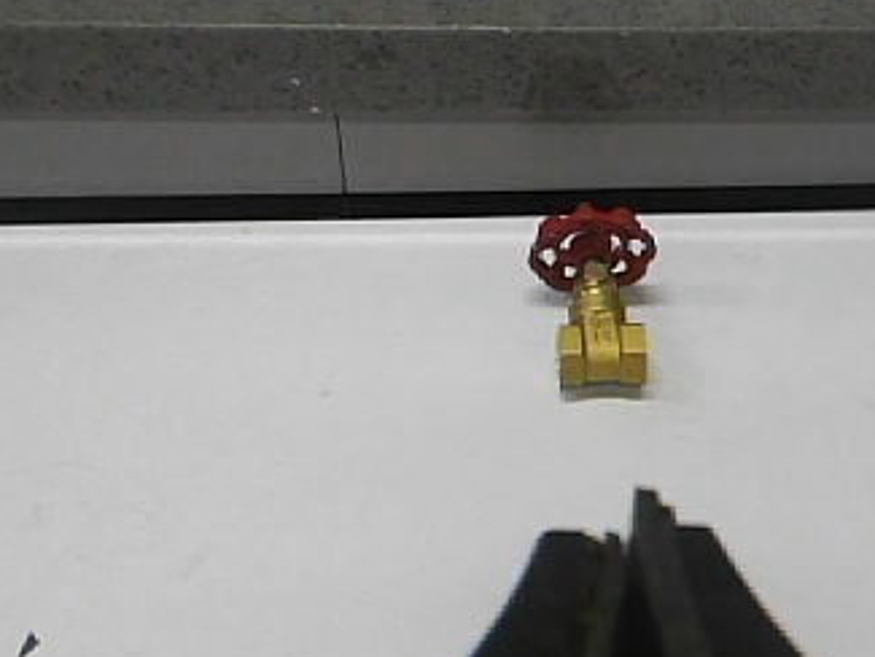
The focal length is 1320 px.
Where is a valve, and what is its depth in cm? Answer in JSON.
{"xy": [593, 251], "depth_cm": 53.6}
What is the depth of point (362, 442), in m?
0.486
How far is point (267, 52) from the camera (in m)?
0.534
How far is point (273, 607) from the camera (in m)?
0.426
